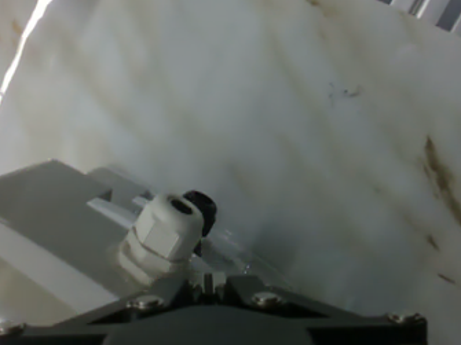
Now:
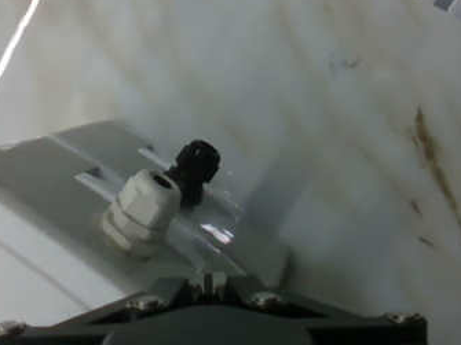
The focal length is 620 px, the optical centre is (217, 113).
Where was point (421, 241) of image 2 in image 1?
[441, 277]
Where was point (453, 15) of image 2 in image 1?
[458, 35]
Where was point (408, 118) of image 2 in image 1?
[416, 148]
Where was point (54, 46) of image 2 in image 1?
[40, 91]
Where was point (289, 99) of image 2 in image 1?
[289, 134]
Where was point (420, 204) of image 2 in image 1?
[436, 238]
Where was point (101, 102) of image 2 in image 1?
[93, 147]
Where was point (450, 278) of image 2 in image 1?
out of view
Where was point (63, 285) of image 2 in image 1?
out of view
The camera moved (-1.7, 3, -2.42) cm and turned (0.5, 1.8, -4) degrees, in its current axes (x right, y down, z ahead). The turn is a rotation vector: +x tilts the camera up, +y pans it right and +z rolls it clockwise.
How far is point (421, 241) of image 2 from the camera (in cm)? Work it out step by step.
Same point in image 1: (441, 277)
Lens distortion: small
Corrected for the turn = (441, 277) rotated by (-0.5, -1.8, 4) degrees = (408, 295)
Parallax in y = 295 − 241 = 54 px
Pixels from centre = 295 − 113 = 182 px
Depth = (focal length × move down − pixels from centre × move ahead) / parallax = (620 × 3 − 182 × (-2.42)) / 54 = (1860 − (-440.44)) / 54 = 2300.44 / 54 = 42.6 cm
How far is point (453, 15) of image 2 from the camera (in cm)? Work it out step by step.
Same point in image 1: (458, 35)
Lens distortion: small
Corrected for the turn = (458, 35) rotated by (-0.5, -1.8, 4) degrees = (440, 57)
Parallax in y = 57 − 15 = 42 px
Pixels from centre = 57 − 113 = -56 px
Depth = (focal length × move down − pixels from centre × move ahead) / parallax = (620 × 3 − (-56) × (-2.42)) / 42 = (1860 − 135.52) / 42 = 1724.48 / 42 = 41.1 cm
